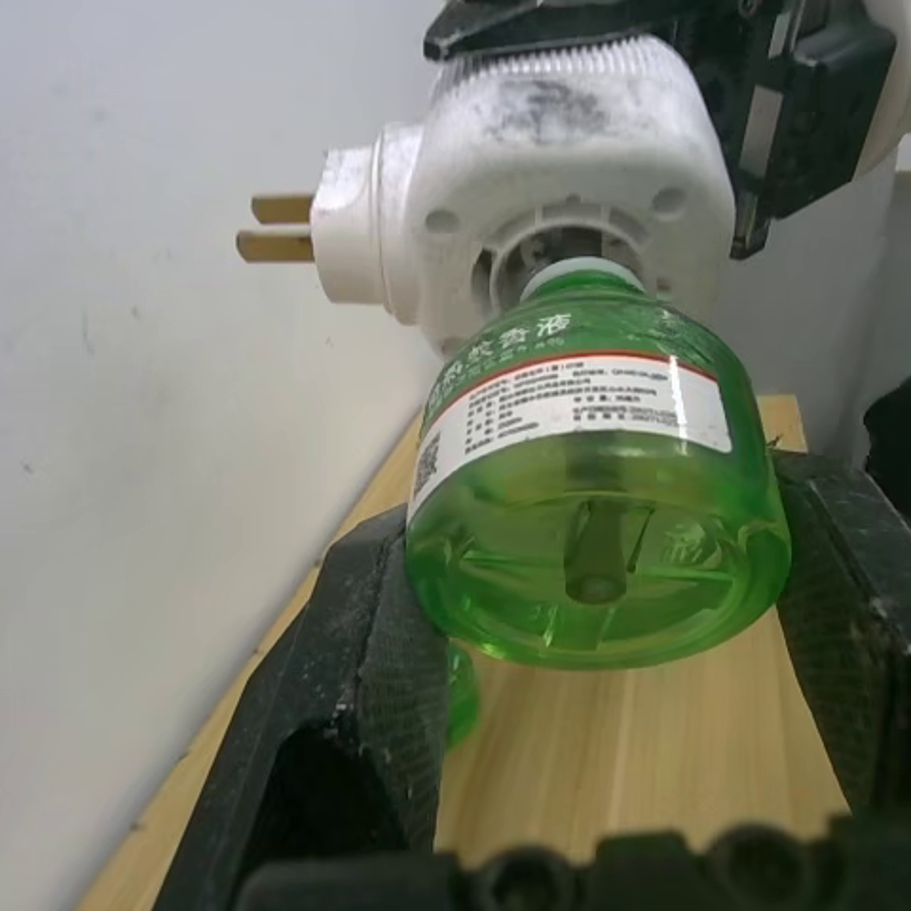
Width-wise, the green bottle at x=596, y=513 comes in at four centimetres.
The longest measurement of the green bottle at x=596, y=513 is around six centimetres.
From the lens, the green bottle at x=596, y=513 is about eight centimetres away.
